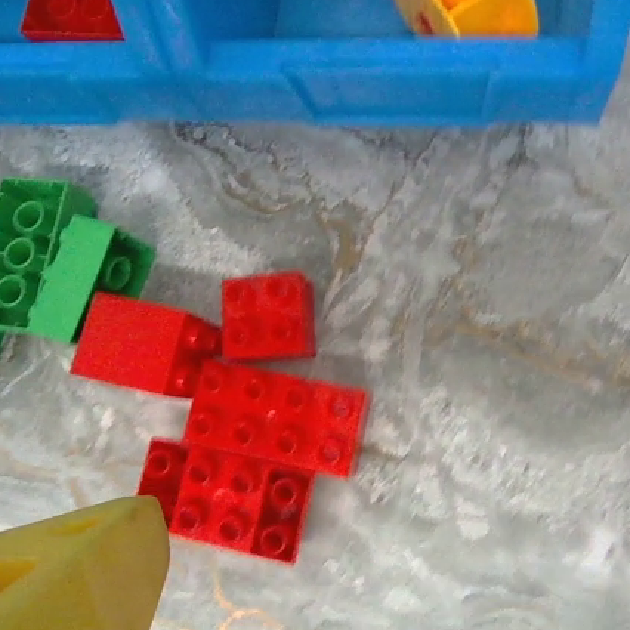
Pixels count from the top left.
To spot the red lego at (142, 346) near the beginning of an edge-to-edge sweep of the photo, should the sweep begin at the left or right edge?
left
With sorted(objs, key=lambda o: o.x), would the green brick at (99, 258) appear before or after a detection at the image's centre column?
before
